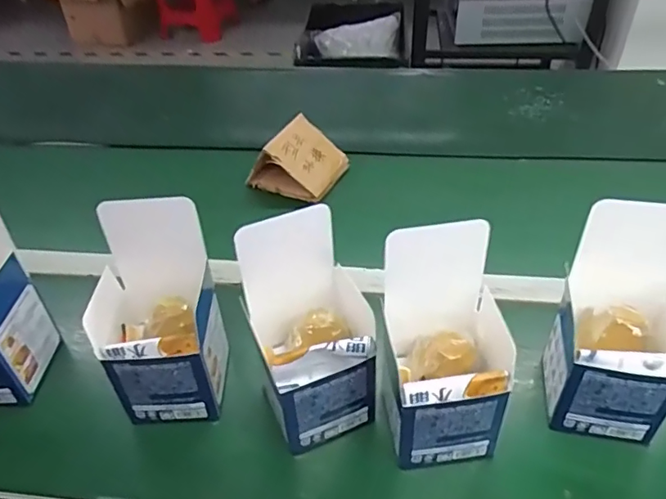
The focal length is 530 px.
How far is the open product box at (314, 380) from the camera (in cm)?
44.9
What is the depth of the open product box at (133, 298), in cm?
47.6
